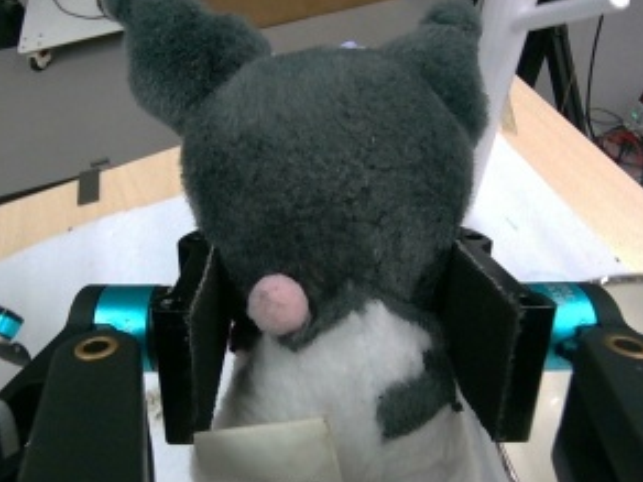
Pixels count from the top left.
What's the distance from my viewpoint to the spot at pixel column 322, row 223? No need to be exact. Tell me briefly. 3 inches from the camera.
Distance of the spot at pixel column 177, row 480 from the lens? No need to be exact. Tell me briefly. It's roughly 11 inches from the lens.
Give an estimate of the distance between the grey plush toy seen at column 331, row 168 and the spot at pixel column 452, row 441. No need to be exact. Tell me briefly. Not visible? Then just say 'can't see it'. Somewhere around 2 inches.
